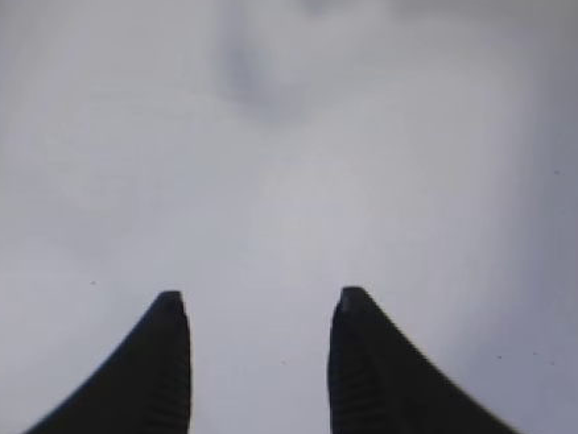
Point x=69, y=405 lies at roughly 0.082 m from the camera.
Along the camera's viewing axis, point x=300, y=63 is 0.253 m out.
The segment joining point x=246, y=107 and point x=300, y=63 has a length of 0.028 m.
